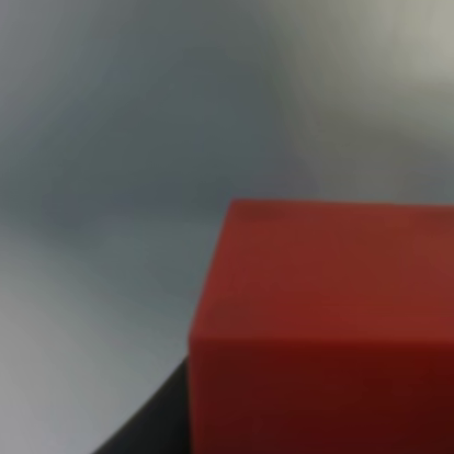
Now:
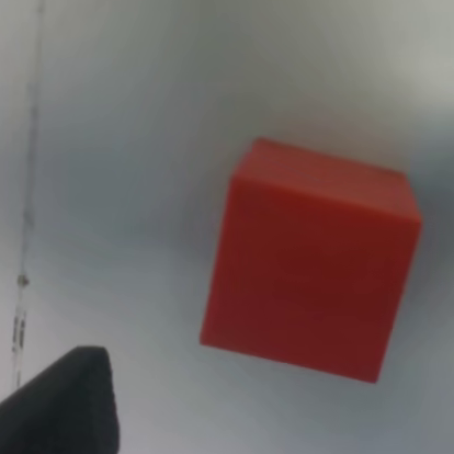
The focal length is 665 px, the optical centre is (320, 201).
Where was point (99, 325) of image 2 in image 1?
out of view
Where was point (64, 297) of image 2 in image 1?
out of view
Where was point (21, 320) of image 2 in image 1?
out of view
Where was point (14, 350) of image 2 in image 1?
out of view
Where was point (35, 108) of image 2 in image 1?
out of view
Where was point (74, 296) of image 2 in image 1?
out of view
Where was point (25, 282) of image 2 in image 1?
out of view
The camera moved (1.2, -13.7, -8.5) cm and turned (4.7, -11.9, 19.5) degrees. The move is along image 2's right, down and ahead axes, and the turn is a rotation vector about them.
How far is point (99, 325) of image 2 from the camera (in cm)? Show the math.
Match in image 1: out of view, so can't triangulate
Estimated depth ~ 19.2 cm
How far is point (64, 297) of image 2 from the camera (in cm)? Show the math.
Match in image 1: out of view, so can't triangulate
Estimated depth ~ 19.0 cm
